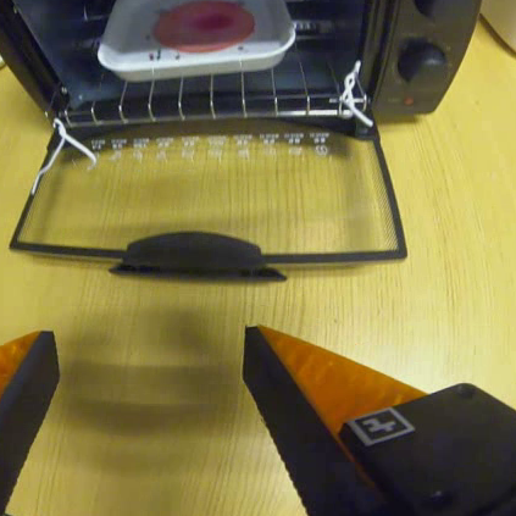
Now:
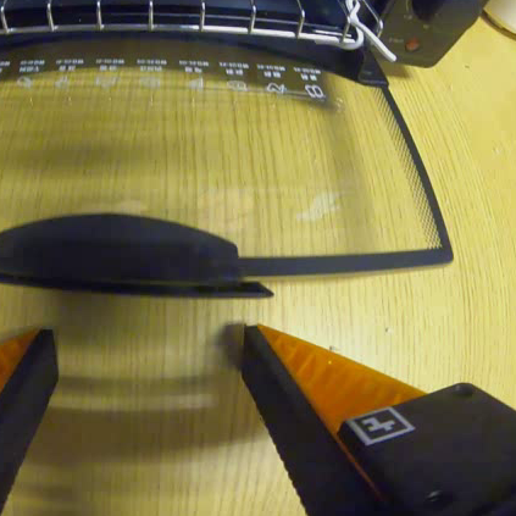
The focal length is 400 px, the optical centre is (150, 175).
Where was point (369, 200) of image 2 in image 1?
[371, 221]
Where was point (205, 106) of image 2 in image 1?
[257, 161]
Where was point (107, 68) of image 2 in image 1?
[191, 140]
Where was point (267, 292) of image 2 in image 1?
[293, 282]
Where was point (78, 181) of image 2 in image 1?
[176, 214]
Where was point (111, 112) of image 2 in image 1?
[196, 168]
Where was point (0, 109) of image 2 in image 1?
[122, 168]
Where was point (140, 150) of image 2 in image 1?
[214, 194]
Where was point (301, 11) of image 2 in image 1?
[307, 96]
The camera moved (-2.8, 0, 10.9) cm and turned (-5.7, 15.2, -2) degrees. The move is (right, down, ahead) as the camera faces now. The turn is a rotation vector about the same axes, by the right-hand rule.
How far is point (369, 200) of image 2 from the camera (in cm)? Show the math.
In image 1: (371, 221)
Lens distortion: too large to triangulate
Depth by eye ≈ 18.7 cm
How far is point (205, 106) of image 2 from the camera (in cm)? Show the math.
In image 1: (257, 161)
Lens distortion: too large to triangulate
Depth by eye ≈ 21.8 cm
